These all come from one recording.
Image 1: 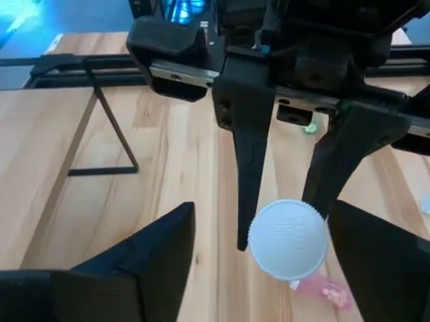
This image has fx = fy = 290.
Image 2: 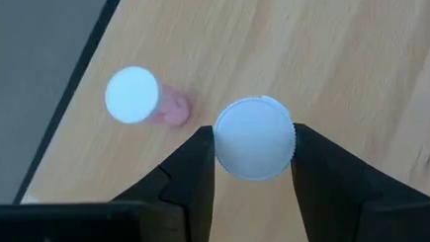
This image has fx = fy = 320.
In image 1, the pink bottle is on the right.
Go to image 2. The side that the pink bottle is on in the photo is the left.
